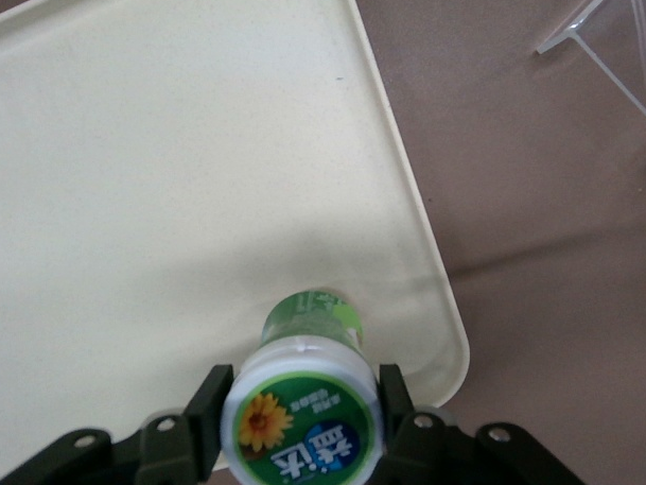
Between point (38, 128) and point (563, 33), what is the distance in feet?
0.909

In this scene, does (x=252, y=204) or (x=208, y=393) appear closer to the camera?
(x=208, y=393)

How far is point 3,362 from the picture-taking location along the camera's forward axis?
25.3 cm

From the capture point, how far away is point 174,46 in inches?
8.32

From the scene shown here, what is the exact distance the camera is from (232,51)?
0.209 metres

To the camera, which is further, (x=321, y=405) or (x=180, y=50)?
(x=180, y=50)

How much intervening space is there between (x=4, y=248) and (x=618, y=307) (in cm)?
34.4

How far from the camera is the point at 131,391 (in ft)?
0.810

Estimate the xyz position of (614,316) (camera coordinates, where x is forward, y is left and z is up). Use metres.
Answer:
(0.211, -0.155, -0.040)

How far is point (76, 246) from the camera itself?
23.5cm

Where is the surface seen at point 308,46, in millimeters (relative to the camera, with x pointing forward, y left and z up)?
(204, 7, 99)

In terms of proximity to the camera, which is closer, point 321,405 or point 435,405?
point 321,405

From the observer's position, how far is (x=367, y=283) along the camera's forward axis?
0.221 m

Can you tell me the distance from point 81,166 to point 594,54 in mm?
272

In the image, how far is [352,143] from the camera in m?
0.210

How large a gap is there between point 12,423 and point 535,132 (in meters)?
0.349

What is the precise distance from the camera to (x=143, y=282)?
0.235m

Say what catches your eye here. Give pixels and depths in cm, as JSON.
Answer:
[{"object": "green gum", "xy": [304, 403], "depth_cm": 12.6}]
